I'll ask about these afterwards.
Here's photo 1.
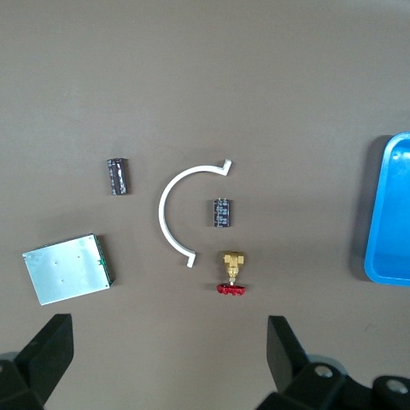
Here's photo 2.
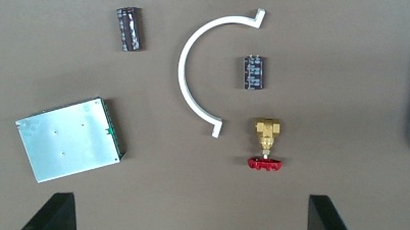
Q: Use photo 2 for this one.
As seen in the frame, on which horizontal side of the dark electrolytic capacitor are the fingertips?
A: Right
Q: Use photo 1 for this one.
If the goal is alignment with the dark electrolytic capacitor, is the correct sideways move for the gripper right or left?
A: Left
